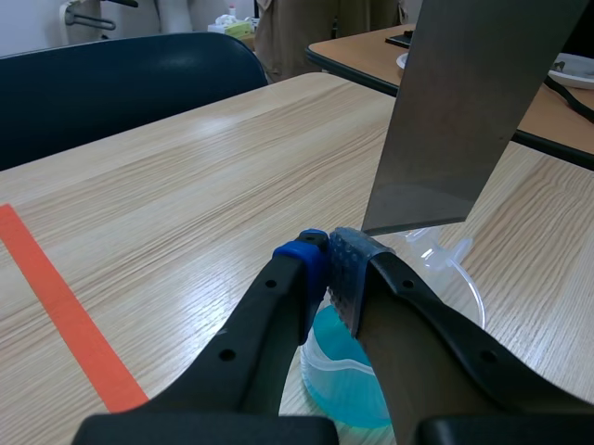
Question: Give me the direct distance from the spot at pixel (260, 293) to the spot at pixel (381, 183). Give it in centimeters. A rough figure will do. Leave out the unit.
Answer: 6

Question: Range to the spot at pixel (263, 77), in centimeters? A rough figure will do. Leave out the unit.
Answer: 59

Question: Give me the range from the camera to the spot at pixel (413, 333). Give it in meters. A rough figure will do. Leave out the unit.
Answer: 0.08

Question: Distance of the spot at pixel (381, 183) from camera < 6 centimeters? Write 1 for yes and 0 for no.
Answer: 0

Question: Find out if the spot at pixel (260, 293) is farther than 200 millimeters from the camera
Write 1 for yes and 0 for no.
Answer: 0

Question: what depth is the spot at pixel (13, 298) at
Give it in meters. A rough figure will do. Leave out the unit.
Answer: 0.27

